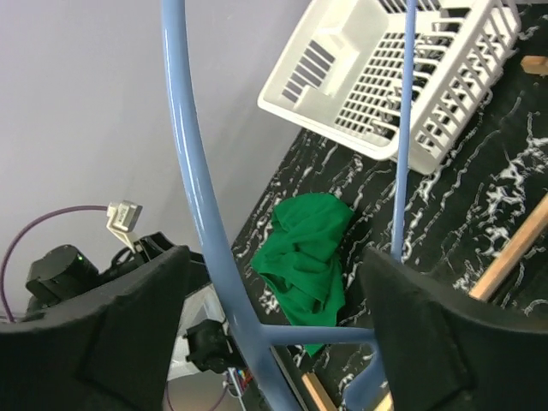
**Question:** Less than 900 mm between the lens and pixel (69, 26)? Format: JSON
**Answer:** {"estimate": true}

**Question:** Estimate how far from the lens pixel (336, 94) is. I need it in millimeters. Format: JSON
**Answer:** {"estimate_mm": 723}

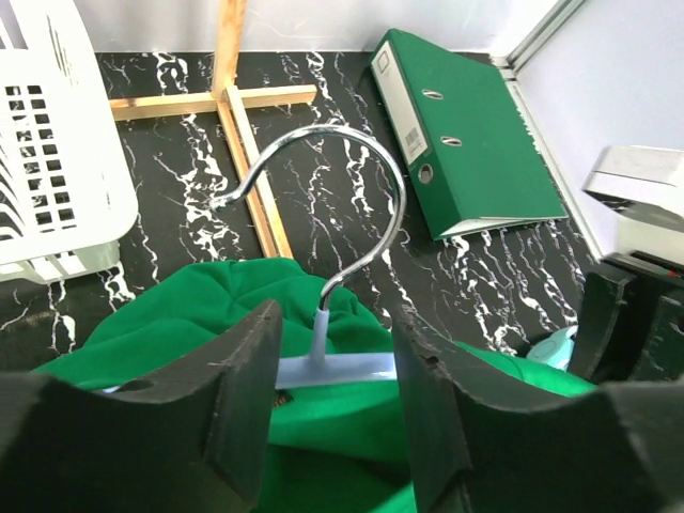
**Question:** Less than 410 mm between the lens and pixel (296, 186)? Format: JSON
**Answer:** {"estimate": false}

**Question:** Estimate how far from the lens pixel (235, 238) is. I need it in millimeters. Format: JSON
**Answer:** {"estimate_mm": 497}

